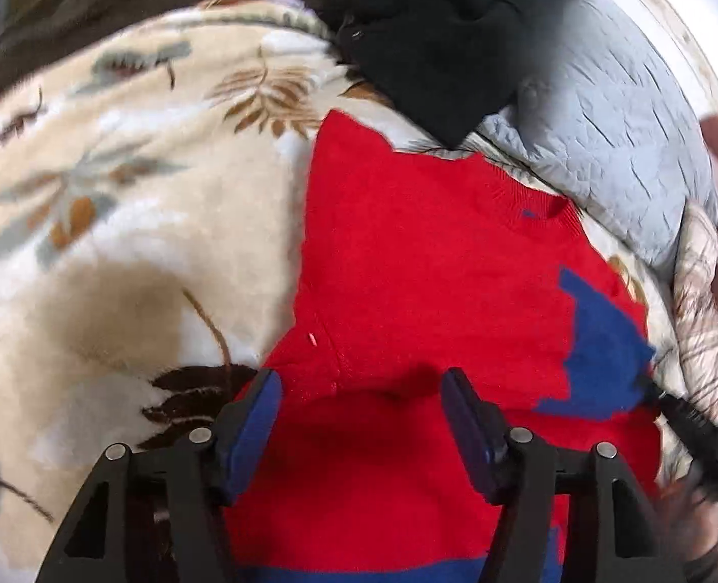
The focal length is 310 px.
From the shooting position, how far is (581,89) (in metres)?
0.250

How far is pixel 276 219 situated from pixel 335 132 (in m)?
0.066

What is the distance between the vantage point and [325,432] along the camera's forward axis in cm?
11.6

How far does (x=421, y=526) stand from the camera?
0.330 ft

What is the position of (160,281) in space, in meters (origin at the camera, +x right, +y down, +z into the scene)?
(-0.089, -0.005, 0.121)

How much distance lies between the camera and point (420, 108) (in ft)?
0.917

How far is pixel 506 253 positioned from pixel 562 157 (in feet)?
0.798

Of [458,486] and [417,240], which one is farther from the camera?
[417,240]

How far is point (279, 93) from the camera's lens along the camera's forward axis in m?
0.225

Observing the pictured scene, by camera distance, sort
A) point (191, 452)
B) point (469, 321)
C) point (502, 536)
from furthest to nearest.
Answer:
point (469, 321) > point (191, 452) > point (502, 536)

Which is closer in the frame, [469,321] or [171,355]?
[171,355]

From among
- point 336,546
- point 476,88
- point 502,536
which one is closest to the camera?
point 502,536

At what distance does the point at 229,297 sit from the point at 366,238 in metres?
0.070

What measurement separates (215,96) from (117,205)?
14.8 centimetres

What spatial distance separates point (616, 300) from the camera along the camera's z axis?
0.253m

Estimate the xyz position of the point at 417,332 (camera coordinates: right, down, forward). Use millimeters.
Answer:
(25, 18, 133)

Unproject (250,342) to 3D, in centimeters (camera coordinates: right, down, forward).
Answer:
(-4.8, 2.2, 13.1)

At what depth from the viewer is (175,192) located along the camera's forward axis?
14.8cm

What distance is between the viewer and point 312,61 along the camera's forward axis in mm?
291

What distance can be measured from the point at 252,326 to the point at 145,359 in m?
0.051

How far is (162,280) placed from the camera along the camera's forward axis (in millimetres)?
121

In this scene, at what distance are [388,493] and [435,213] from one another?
0.476 feet

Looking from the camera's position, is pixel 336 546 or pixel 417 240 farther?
pixel 417 240
